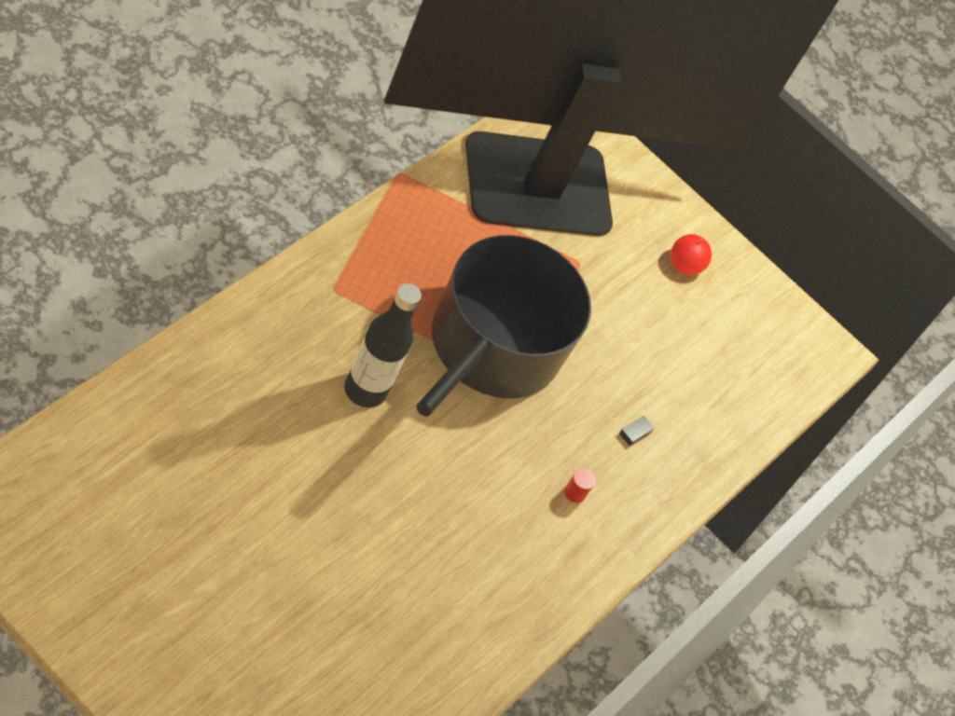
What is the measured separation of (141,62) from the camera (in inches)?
155.45

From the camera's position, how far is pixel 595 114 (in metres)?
2.793

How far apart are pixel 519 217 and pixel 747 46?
1.386 ft

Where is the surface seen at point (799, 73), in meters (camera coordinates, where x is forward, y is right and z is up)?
(4.490, 0.731, 0.646)

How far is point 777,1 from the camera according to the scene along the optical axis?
2665mm

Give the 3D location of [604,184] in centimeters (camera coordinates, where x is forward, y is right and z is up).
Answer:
(299.8, 19.3, 26.4)

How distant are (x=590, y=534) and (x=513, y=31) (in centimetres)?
68.7

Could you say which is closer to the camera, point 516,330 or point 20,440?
point 20,440

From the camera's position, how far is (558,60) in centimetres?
273.0

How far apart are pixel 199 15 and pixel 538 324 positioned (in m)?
1.549

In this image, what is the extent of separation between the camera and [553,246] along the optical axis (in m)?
2.917

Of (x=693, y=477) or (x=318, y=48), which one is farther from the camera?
(x=318, y=48)

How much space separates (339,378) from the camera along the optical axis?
268.1 centimetres

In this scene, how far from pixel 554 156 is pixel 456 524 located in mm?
590

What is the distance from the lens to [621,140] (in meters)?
3.074

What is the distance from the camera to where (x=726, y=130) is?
289.1cm

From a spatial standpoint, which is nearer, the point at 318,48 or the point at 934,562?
the point at 934,562
